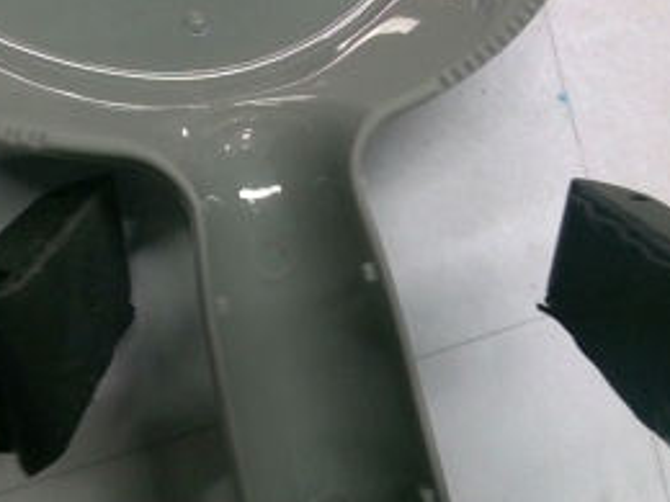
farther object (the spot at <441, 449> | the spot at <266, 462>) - the spot at <441, 449>
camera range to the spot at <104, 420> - 101 millimetres
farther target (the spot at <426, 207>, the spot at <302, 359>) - the spot at <426, 207>
